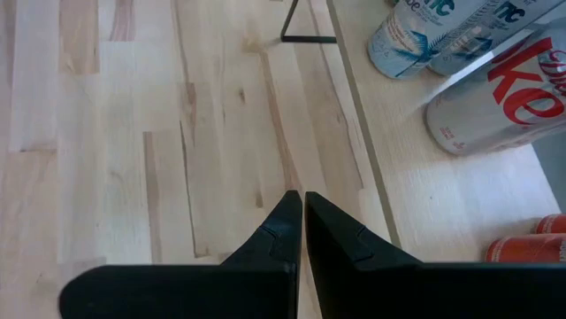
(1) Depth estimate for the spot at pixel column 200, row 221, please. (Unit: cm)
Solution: approximately 33.1 cm
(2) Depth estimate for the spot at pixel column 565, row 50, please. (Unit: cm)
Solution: approximately 16.8 cm
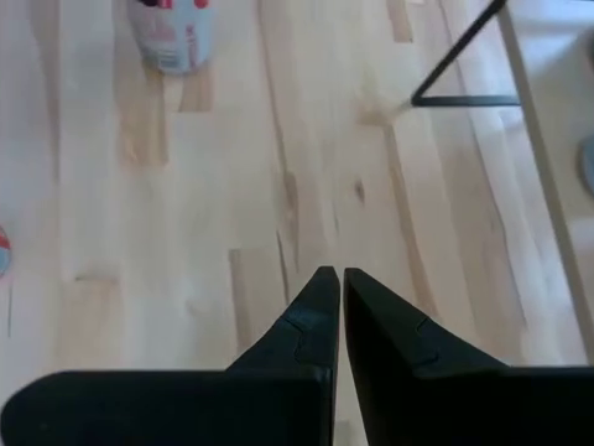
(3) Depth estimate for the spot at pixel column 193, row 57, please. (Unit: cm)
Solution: approximately 35.4 cm
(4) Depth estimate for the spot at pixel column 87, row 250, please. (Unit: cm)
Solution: approximately 32.6 cm
